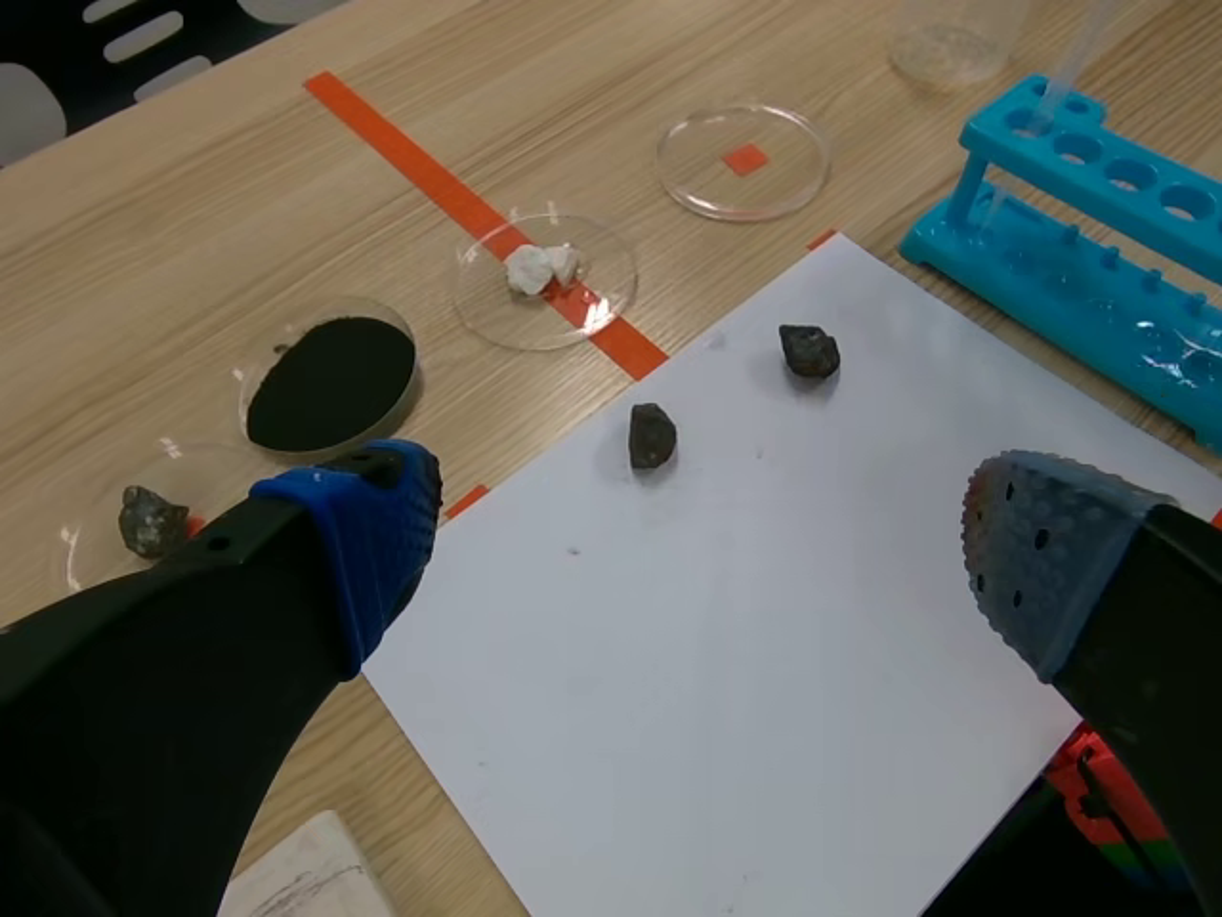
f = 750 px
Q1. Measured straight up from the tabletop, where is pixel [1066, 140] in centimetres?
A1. 7.1 centimetres

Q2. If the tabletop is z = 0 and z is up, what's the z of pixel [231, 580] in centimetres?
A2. 20.2 centimetres

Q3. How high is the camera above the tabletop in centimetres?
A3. 27.2 centimetres

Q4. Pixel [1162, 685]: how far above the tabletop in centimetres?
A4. 18.7 centimetres

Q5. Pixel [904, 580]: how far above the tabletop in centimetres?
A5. 0.0 centimetres

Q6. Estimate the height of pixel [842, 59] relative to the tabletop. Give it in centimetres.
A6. 0.0 centimetres

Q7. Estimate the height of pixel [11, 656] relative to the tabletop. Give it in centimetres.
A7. 21.5 centimetres

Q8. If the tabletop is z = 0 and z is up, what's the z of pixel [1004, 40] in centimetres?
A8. 2.0 centimetres

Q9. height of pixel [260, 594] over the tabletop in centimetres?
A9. 19.6 centimetres

